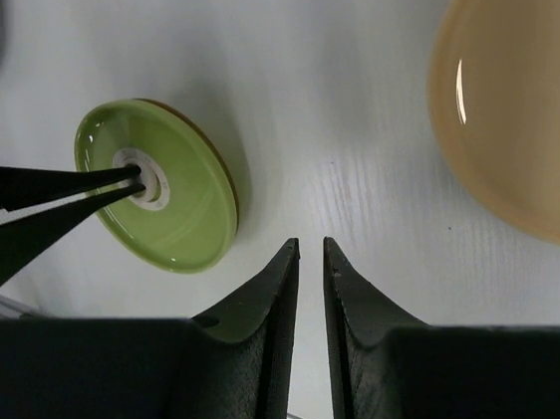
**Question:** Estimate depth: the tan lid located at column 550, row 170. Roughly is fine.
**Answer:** approximately 14 cm

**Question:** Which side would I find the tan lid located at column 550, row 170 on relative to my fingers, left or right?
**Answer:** right

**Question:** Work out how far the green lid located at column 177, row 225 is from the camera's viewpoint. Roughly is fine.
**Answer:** approximately 24 cm

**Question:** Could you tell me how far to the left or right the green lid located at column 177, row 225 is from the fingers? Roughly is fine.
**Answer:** left 8 cm

